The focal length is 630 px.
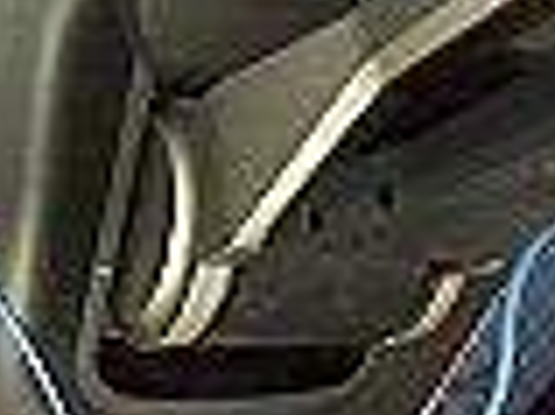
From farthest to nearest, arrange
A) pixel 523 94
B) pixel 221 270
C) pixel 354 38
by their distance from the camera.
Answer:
1. pixel 221 270
2. pixel 354 38
3. pixel 523 94

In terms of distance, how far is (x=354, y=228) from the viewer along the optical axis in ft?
0.78

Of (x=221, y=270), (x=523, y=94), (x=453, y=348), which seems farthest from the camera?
(x=453, y=348)

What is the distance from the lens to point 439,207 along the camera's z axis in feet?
0.75

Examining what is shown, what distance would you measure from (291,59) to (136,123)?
0.285ft

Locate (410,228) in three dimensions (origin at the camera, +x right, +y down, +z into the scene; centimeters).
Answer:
(5.0, 0.8, 24.8)

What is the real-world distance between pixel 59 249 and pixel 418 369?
298 mm

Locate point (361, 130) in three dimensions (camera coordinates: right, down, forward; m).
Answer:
(0.030, -0.029, 0.238)

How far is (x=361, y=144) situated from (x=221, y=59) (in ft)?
0.58

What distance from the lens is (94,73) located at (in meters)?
0.30

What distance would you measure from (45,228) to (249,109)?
0.13 m

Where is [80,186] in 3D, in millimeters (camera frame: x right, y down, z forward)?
(-99, -11, 305)

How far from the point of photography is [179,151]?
0.919 ft

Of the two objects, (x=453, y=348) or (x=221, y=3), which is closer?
(x=221, y=3)

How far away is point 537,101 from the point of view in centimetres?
17.9

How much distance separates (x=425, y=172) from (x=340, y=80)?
0.05 meters

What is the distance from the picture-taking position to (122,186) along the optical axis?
297mm

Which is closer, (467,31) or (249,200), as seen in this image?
(467,31)

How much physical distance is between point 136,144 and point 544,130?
18.1cm

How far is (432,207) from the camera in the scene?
227 mm

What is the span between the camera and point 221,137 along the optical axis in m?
0.27

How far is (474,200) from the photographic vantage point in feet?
0.76

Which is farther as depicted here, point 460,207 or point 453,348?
point 453,348
